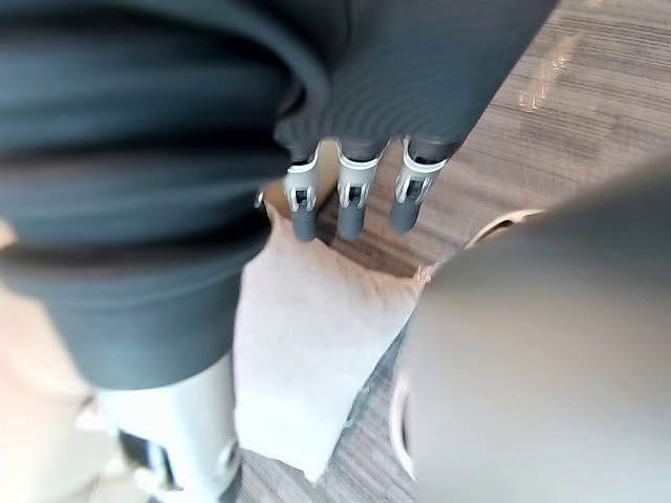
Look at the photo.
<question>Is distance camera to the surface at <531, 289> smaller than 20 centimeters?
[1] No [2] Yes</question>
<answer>2</answer>
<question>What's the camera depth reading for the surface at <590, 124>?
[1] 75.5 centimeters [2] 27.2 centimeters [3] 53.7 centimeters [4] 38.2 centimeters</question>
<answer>3</answer>
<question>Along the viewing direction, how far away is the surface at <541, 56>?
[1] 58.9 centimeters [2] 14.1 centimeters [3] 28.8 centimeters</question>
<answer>1</answer>
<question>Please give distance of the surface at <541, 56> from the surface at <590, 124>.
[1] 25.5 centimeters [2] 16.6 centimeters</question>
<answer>2</answer>
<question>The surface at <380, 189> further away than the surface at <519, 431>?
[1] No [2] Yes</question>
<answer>2</answer>
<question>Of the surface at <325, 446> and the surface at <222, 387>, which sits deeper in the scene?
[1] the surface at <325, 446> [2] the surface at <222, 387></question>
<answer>1</answer>
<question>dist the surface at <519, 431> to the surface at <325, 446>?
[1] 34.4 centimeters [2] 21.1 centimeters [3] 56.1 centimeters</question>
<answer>3</answer>
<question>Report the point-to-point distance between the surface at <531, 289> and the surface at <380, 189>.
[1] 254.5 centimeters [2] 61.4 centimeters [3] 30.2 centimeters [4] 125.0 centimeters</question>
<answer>2</answer>
